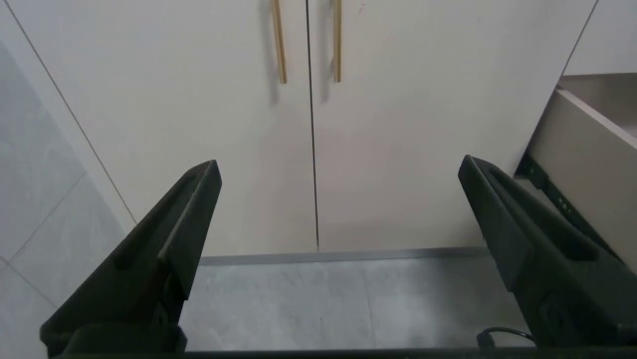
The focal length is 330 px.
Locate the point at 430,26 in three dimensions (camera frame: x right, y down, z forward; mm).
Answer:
(166, -232, 473)

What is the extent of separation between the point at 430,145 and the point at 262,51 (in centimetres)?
35.0

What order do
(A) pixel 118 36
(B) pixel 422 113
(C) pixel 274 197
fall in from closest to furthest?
1. (A) pixel 118 36
2. (B) pixel 422 113
3. (C) pixel 274 197

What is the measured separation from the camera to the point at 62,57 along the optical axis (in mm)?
486

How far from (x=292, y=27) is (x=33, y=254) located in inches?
21.28

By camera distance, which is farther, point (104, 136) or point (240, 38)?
point (104, 136)

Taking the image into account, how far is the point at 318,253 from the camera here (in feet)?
3.022

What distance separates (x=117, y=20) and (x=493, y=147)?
2.190 feet

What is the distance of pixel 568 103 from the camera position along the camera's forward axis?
1.744 ft

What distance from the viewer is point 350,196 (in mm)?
703

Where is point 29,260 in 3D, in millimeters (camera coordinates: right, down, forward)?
(-454, 121, 500)

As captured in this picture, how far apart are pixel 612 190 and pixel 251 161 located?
0.586 metres

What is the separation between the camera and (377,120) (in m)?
0.577

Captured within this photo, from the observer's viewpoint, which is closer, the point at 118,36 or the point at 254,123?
the point at 118,36

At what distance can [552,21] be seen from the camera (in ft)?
1.554

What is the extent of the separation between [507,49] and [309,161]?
1.244 feet

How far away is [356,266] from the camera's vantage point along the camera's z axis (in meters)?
0.926

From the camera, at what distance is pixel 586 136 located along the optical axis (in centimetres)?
49.9

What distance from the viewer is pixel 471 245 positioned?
32.71 inches

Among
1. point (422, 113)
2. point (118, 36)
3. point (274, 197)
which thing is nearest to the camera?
point (118, 36)

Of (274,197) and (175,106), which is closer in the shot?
(175,106)

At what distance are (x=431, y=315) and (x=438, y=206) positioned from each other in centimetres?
28.7

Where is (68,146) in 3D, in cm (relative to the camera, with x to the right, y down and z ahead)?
(-45.7, -6.9, 58.2)
